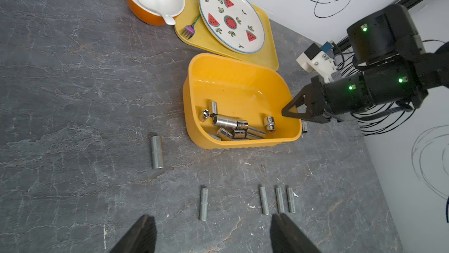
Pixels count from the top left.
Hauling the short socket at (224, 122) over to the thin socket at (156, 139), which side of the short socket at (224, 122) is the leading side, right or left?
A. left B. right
A.
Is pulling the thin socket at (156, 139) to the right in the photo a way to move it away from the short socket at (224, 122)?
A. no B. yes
A.
